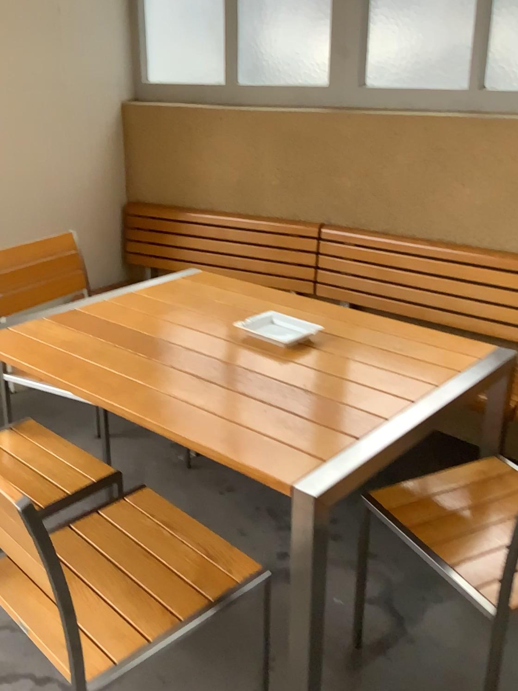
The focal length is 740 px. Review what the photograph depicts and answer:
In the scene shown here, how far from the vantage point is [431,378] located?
5.86ft

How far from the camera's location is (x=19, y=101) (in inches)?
118

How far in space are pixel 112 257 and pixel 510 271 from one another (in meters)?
1.95

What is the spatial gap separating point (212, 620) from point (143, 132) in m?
2.30

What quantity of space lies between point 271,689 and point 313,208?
1.96 metres

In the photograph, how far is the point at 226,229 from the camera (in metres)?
3.32

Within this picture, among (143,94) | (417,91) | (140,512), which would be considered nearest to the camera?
(140,512)

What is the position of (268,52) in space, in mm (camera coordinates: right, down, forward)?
(42, -1278, 3159)

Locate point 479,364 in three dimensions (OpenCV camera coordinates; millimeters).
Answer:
(562, 47, 1893)

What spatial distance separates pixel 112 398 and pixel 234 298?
0.74 meters

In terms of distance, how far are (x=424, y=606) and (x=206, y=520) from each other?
73cm

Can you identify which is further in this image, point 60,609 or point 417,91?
point 417,91

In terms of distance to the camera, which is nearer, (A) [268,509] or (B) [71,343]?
(B) [71,343]

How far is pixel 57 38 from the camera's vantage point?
10.1 feet

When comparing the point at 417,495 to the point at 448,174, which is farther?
the point at 448,174

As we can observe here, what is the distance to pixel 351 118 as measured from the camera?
2.92 m

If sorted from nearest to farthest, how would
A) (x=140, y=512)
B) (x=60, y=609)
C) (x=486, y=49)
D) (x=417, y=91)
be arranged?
(x=60, y=609)
(x=140, y=512)
(x=486, y=49)
(x=417, y=91)

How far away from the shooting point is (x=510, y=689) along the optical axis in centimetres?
184

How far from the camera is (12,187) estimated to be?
3078 millimetres

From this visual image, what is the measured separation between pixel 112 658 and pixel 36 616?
187mm

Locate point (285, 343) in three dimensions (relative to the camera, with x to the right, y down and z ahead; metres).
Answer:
(0.07, -0.01, 1.94)

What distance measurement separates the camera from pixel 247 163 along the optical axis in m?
3.24

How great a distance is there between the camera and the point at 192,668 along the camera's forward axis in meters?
1.87
